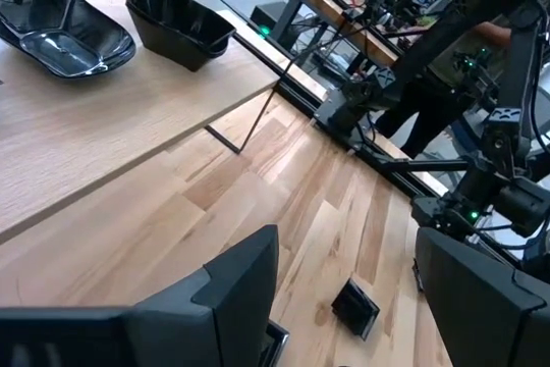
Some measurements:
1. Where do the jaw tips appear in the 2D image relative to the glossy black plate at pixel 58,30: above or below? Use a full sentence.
In the 2D image, the jaw tips are below the glossy black plate at pixel 58,30.
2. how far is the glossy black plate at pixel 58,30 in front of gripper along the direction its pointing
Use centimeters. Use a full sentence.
Looking down the gripper's axis, the fingertips are behind the glossy black plate at pixel 58,30 by 18.4 cm.
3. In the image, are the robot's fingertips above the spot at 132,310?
Yes.
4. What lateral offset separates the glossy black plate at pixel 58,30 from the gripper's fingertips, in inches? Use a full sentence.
The left-right offset of the glossy black plate at pixel 58,30 with respect to the end effector is 8.6 in to the left.
